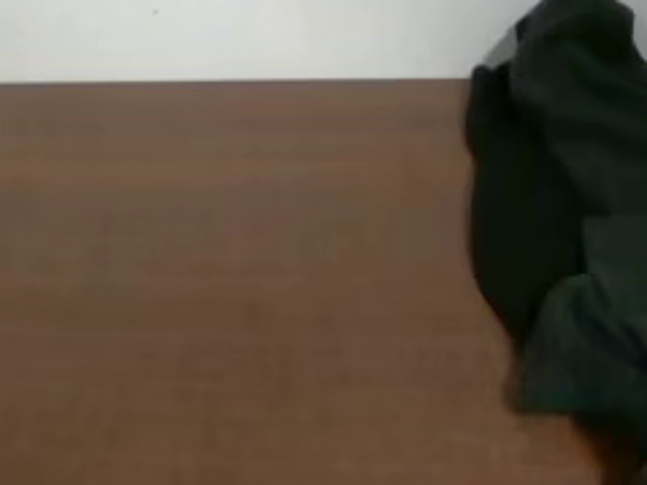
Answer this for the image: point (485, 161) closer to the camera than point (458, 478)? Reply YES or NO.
NO.
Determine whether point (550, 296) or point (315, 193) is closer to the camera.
point (550, 296)
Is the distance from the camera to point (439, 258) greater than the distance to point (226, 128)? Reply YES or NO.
NO.
